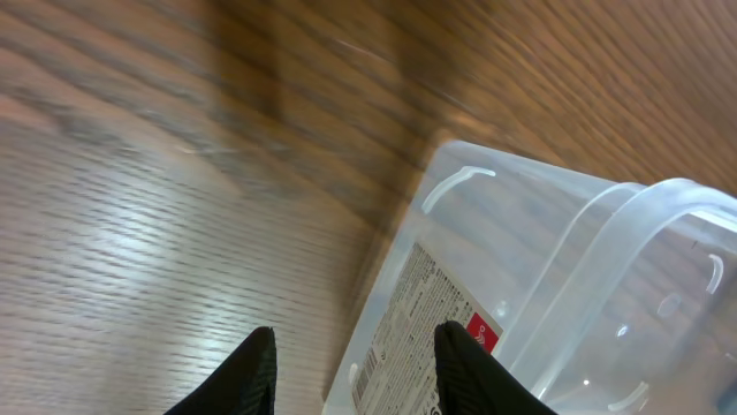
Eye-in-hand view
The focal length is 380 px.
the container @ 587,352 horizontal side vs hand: right
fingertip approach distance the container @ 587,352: 12 centimeters
